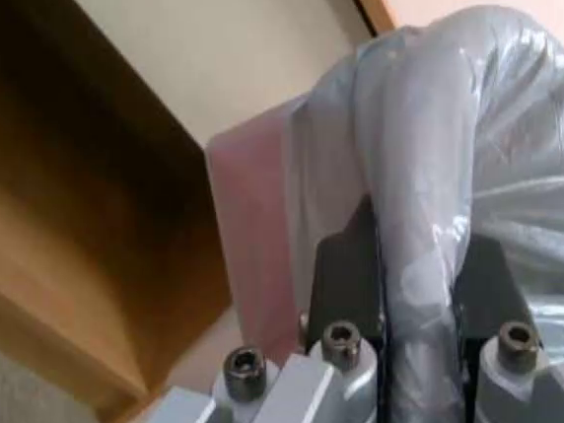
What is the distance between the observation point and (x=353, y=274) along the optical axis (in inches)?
4.26

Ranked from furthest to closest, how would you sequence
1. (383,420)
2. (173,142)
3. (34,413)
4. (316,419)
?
(173,142) > (34,413) > (383,420) > (316,419)

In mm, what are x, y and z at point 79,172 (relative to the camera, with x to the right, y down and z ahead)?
(-227, -33, 594)

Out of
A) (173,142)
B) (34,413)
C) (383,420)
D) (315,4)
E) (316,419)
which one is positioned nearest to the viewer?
(316,419)

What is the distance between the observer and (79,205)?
1.877 feet

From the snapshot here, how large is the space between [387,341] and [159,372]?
476mm

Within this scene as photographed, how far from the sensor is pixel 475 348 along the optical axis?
90 mm

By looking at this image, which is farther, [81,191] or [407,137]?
[81,191]

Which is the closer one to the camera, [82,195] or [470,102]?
[470,102]

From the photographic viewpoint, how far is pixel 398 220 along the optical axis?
106mm

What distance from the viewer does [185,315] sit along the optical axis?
0.564 m

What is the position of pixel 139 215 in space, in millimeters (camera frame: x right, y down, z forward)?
(-177, 4, 651)

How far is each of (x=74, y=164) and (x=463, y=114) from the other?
0.557m

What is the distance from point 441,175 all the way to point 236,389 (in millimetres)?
56

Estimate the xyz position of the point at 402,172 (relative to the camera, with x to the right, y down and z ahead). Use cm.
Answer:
(2.8, -0.7, 10.7)

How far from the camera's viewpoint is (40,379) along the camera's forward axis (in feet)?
1.686

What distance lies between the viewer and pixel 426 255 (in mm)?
100

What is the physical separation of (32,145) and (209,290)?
0.216 m

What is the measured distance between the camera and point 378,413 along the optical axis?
96mm

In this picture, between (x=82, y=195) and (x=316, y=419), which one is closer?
(x=316, y=419)

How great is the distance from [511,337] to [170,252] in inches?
23.71

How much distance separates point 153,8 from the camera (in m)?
0.332

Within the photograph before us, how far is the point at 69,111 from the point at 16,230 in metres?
0.170
